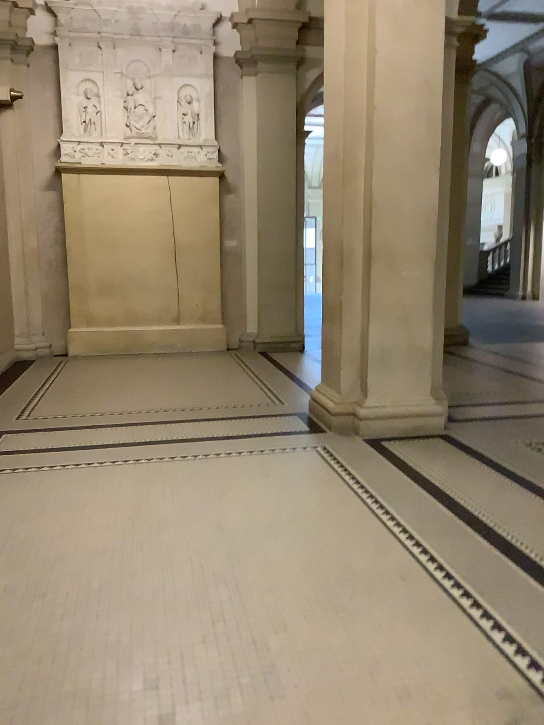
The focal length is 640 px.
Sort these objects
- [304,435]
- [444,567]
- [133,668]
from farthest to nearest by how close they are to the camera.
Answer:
[304,435]
[444,567]
[133,668]

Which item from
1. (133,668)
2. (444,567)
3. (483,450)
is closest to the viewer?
(133,668)

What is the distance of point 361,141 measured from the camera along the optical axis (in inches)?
183

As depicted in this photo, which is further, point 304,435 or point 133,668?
point 304,435

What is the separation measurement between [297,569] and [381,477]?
1.35 meters

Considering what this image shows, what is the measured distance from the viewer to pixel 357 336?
4.88 m

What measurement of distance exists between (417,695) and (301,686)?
38 cm

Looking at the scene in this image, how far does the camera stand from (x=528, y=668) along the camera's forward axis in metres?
2.17

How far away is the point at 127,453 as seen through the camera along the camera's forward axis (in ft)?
15.0

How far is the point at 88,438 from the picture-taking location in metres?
4.80

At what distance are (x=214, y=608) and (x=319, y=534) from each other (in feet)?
2.72

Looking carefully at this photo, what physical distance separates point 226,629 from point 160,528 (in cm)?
100

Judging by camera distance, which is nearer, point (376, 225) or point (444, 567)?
point (444, 567)

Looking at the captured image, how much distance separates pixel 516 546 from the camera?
3070 mm

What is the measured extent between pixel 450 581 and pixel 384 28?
12.7 feet

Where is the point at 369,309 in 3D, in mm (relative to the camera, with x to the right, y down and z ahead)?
(761, -411, 4935)

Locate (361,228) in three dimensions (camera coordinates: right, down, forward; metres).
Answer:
(0.67, -1.00, 4.74)

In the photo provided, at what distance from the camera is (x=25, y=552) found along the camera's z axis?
10.1 ft

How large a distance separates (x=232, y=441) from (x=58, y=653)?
265 centimetres

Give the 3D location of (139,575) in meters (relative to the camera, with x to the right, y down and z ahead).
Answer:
(-0.58, 0.94, 2.82)

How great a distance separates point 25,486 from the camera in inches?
155

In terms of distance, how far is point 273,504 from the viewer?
3.64 metres
